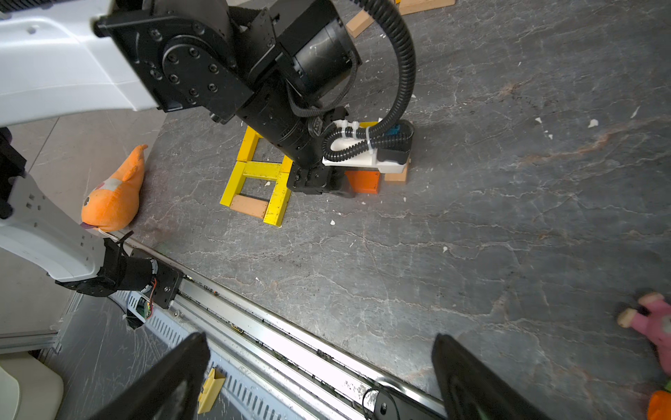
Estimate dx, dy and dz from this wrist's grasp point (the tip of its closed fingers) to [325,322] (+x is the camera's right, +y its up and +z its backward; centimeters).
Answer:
(0.2, -9.5, -23.3)

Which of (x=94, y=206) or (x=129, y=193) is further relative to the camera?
(x=129, y=193)

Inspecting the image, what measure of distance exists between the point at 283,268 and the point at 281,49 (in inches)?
11.43

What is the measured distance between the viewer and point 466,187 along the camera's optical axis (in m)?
0.302

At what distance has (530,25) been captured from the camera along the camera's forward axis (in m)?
0.326

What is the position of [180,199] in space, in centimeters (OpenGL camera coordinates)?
(-33.8, 2.4, -55.4)

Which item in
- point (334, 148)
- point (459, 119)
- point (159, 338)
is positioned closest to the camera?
point (334, 148)

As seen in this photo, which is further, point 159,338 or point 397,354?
point 159,338

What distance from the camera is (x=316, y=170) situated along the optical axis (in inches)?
11.09

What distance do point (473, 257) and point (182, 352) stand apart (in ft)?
0.988

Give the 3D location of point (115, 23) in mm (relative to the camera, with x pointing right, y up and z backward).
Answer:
(-121, 101, -136)

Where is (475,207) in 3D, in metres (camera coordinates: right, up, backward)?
(0.189, 0.003, -0.292)

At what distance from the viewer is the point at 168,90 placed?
0.163 m

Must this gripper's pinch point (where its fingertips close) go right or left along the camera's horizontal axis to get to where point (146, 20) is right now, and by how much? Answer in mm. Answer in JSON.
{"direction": "left", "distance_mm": 103}

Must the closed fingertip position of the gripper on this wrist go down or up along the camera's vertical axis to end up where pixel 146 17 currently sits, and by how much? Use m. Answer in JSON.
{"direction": "up", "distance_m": 0.155}

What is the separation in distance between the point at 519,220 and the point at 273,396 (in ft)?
1.244

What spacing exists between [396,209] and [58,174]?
2.659 feet

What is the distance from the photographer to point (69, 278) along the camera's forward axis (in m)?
0.371

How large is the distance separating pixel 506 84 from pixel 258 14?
1.077 ft

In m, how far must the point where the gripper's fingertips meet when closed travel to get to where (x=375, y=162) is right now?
0.183

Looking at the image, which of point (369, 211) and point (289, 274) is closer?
point (369, 211)

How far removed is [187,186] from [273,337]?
1.294 ft

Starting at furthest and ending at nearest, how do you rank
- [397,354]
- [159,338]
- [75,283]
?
[159,338] > [75,283] > [397,354]

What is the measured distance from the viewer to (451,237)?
0.293m

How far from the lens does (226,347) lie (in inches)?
15.06

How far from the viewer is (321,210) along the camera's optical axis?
1.256ft

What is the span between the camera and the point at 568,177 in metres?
0.262
